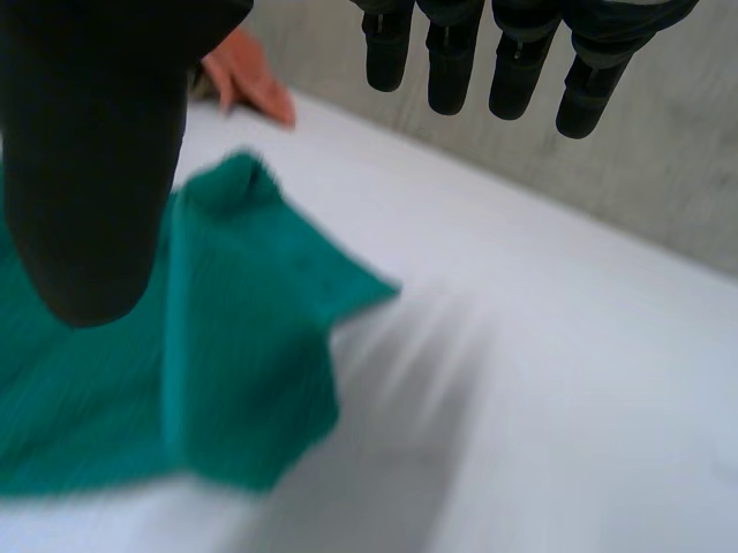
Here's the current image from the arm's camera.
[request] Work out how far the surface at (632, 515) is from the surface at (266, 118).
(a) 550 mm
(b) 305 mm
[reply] a
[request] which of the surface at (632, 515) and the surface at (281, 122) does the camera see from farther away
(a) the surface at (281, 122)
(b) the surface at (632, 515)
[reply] a
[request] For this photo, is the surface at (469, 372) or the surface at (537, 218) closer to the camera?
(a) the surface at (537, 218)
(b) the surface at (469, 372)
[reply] b
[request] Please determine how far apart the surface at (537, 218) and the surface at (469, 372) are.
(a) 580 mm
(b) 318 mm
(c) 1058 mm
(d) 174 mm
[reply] b
